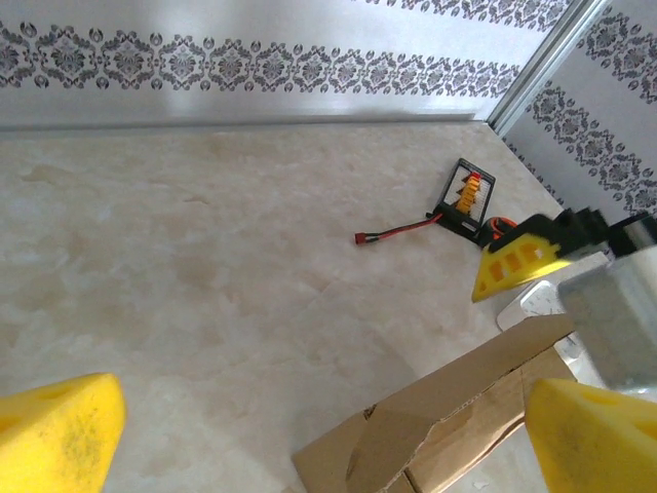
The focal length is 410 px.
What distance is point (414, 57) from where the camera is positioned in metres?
0.628

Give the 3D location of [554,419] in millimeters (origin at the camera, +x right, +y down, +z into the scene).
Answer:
(49, 36, 84)

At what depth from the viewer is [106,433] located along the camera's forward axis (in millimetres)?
88

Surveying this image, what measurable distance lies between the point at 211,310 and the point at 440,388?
245mm

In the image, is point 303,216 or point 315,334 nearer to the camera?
point 315,334

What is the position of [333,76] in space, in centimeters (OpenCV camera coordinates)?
(1.7, -25.6, 59.4)

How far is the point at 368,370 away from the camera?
397mm

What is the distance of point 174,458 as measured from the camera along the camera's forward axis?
0.304m

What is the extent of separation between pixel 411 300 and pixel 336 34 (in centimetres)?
36.6

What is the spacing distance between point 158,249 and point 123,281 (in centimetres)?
4.8

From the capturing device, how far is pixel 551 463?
0.085m

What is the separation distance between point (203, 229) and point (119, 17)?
0.777 feet

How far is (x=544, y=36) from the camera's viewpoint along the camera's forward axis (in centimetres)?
70.9

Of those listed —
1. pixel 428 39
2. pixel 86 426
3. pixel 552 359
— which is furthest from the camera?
pixel 428 39

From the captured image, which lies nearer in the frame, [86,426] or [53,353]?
[86,426]

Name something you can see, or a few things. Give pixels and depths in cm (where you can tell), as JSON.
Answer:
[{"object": "orange label", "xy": [470, 194], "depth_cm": 58.8}, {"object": "thin red-tipped cable", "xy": [395, 231]}]

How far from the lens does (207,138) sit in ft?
1.722

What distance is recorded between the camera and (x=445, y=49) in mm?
643
